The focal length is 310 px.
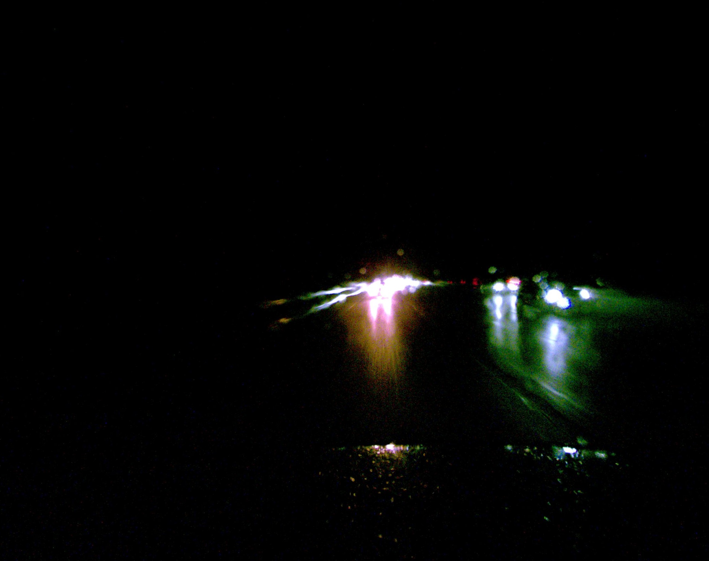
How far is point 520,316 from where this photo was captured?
41.2 ft

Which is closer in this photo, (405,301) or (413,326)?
(413,326)

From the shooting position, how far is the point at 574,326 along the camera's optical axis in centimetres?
956

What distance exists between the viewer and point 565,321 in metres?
10.4

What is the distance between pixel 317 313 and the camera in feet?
55.9

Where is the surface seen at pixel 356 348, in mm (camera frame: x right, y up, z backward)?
(50, -1697, -7901)

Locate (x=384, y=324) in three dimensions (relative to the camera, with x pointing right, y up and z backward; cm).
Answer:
(116, -167, -1195)

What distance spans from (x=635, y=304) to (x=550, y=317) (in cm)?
767

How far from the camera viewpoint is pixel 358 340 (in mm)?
8964

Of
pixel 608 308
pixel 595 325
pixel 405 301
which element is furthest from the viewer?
pixel 405 301

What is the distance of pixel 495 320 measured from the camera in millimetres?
11709

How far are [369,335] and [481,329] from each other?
3585 mm

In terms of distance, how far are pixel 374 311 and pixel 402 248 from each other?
14311 mm

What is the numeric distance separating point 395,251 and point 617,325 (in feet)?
33.3

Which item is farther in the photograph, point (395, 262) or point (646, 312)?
point (646, 312)

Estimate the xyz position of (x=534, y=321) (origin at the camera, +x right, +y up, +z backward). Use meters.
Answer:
(6.50, -1.48, -10.83)

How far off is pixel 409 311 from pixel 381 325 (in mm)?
4911

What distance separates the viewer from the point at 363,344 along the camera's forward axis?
27.2 feet

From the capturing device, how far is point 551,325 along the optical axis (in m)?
9.81

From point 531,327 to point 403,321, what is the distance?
186 inches

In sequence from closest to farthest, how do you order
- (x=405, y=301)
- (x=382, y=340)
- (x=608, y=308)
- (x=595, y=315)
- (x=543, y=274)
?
(x=543, y=274)
(x=382, y=340)
(x=595, y=315)
(x=608, y=308)
(x=405, y=301)

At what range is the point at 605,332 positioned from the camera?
8.27m
